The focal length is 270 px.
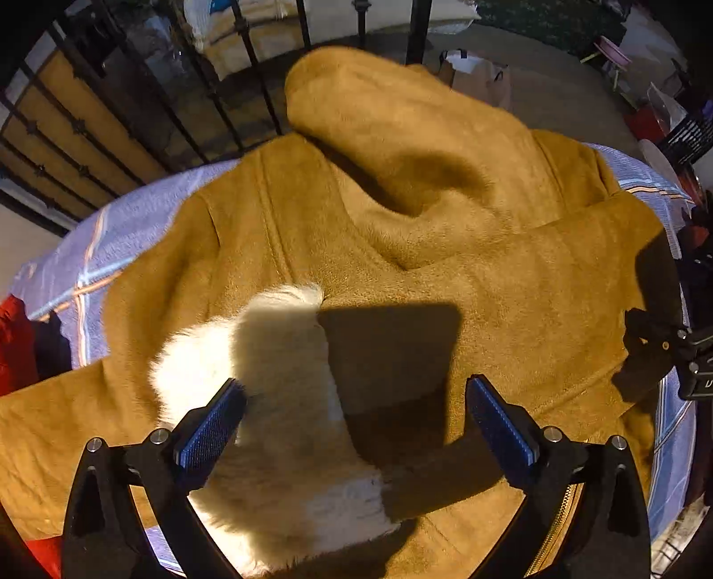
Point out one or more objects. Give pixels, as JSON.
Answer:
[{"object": "tan coat", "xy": [437, 187]}]

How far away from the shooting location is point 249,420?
108mm

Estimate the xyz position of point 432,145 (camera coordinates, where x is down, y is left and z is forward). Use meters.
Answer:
(-0.083, -0.041, 0.127)

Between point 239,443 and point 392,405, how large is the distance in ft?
0.239

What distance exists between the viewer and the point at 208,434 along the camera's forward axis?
7.4 cm

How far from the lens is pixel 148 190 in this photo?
0.205 meters

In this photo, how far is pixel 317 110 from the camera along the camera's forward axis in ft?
0.448

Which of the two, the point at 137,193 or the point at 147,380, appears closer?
the point at 147,380

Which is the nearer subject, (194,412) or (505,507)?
(194,412)

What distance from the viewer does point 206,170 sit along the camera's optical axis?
0.211 m

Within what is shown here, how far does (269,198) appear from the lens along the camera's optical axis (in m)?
0.143

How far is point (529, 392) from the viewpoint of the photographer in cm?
11.2

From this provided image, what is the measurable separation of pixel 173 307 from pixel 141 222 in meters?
0.144

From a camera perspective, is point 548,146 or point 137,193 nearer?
point 548,146

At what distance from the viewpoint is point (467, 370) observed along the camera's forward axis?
4.64 inches

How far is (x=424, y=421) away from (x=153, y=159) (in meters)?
0.834

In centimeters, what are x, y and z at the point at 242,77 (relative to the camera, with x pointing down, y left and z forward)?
(-93.6, 48.0, 79.1)

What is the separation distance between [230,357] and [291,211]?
3.25 inches
